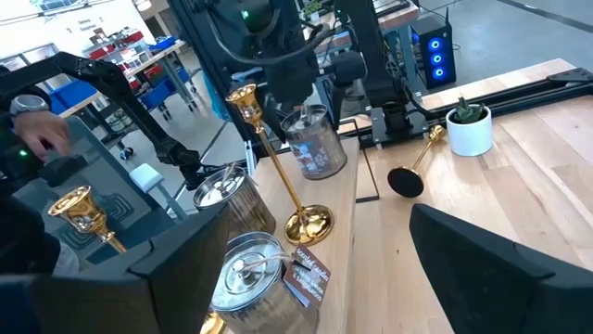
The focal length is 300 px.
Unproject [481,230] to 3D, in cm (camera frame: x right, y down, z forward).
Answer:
(5.1, 1.8, 8.2)

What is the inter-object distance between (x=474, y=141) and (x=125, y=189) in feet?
4.87

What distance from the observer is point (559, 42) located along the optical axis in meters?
2.42

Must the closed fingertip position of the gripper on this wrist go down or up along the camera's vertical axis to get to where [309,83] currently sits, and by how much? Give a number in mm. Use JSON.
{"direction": "up", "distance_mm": 117}

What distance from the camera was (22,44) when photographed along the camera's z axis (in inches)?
152.03

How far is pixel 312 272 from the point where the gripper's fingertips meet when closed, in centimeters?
16.3

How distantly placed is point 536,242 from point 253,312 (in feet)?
1.32

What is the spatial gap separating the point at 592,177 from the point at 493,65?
2.58 meters

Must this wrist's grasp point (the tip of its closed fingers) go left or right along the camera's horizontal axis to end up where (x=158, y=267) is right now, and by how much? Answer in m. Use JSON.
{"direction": "left", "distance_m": 0.039}

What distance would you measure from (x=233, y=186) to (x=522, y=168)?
489mm

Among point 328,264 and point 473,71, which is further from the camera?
point 473,71

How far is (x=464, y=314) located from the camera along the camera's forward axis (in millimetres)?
79

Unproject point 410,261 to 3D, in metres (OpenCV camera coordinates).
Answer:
(0.175, 0.147, 0.458)

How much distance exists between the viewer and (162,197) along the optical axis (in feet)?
4.81

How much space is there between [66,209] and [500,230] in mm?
525

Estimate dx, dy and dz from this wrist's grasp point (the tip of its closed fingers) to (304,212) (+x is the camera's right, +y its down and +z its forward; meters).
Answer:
(0.001, 0.042, 0.267)

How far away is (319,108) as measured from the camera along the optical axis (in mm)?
447

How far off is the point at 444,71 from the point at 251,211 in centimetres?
269.0

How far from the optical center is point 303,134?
42.1 cm

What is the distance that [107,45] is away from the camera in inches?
174.34

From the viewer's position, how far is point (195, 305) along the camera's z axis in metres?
0.08

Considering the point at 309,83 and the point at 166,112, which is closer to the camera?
the point at 309,83

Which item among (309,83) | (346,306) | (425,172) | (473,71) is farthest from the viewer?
(473,71)

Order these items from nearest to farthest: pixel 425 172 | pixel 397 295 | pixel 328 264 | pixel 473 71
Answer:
pixel 328 264 < pixel 397 295 < pixel 425 172 < pixel 473 71

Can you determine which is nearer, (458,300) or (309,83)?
(458,300)

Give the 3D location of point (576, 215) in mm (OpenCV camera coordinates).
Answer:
(390, 71, 413)

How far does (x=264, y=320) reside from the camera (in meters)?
0.23
